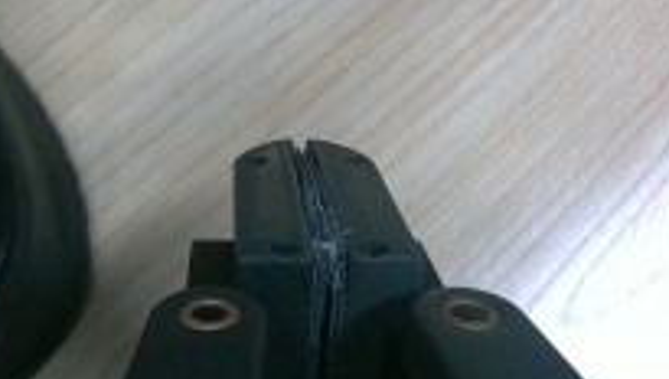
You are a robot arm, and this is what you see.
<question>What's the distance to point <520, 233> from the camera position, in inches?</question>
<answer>I'd estimate 6.5 inches.</answer>
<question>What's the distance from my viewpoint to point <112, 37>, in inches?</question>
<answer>6.6 inches or so.</answer>
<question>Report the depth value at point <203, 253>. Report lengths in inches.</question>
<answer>About 3.6 inches.</answer>
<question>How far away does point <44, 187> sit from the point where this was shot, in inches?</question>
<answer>I'd estimate 5.3 inches.</answer>
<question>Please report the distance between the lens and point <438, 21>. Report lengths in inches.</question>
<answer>7.0 inches or so.</answer>
